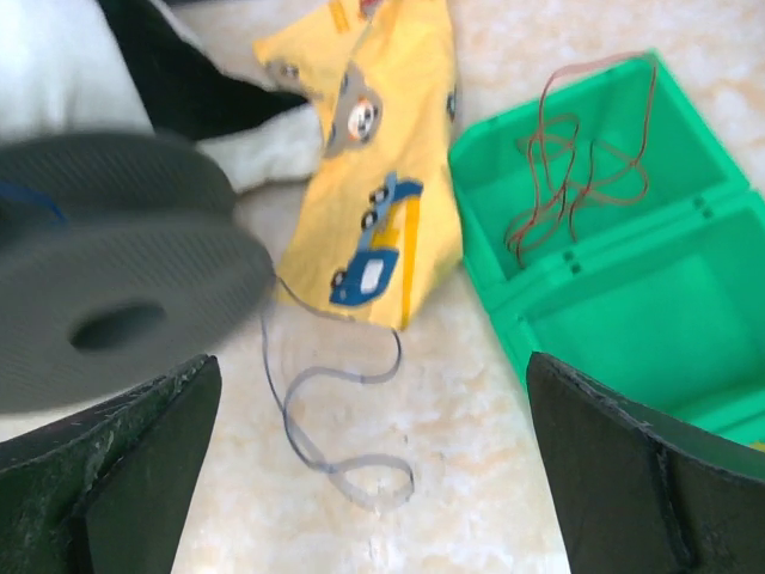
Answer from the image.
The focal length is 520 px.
With respect to the gripper tips, the lateral displacement of the green tray at pixel (683, 305) is 224 mm to the right.
With respect to the gripper tips, the lateral displacement of the yellow truck-print cloth at pixel (362, 56) is 16 mm to the left.
